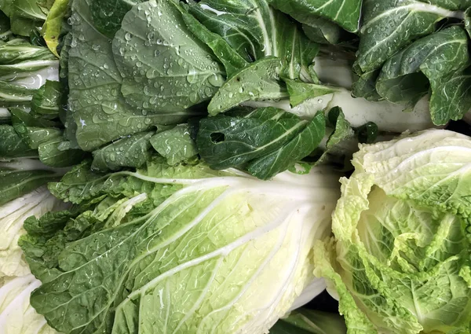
What's the camera depth reading for the dark green leaf at (423, 65)? 525 millimeters
please estimate depth for point (141, 133) 565 millimeters
How far is the leafy green vegetable at (259, 141) from where the picture was taken? 546 millimeters
What is the distance between the camera and the crinkled leaf at (250, 86)? 535 millimeters
How far is point (352, 184) from where the picture was taken? 577 millimeters
